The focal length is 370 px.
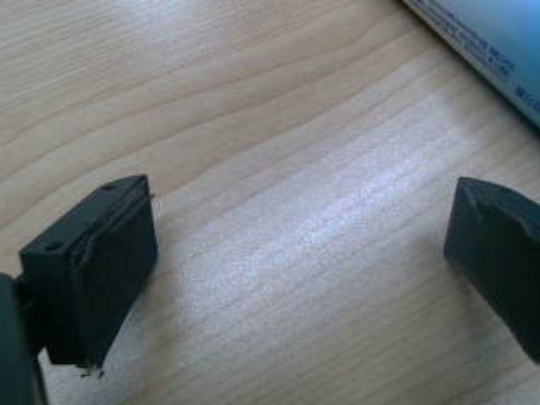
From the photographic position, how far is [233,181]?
0.114 m

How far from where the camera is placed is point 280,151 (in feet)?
0.389

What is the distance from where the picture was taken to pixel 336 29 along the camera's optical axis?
0.140 metres

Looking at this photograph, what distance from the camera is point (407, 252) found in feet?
0.346

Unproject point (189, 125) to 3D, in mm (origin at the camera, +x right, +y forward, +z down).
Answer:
(-26, 122, -25)

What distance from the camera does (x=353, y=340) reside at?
96 mm

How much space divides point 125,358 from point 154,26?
0.117 m

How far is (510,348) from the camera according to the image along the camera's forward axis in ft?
0.312

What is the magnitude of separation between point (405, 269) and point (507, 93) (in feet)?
0.233

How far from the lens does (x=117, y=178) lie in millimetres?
115

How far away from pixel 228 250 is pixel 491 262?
0.066 m

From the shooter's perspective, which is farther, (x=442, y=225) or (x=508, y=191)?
(x=442, y=225)

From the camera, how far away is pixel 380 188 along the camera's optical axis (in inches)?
4.47

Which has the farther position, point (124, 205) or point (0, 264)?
point (0, 264)

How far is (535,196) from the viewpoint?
113 mm

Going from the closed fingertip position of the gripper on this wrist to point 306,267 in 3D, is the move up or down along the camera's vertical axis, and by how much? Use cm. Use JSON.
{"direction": "down", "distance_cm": 2.3}

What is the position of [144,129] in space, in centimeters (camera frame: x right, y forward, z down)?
(-4.1, 12.1, -2.4)

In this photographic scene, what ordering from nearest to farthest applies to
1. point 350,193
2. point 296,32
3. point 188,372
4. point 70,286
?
point 70,286 < point 188,372 < point 350,193 < point 296,32

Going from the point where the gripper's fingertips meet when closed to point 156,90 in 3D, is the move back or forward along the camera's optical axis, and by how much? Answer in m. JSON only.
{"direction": "forward", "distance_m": 0.020}

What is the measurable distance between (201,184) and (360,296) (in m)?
0.057

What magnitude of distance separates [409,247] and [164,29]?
4.63 inches

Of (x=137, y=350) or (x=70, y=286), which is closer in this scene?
(x=70, y=286)

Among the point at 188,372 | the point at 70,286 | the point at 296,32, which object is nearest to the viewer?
the point at 70,286

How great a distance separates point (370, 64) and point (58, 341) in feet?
0.412

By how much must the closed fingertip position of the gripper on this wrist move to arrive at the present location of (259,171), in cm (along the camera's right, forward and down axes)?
(-1.1, 0.8, -0.5)

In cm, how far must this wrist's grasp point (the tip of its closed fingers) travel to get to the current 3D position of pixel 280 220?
1.1

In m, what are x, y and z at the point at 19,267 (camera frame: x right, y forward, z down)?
(-0.070, 0.103, 0.018)
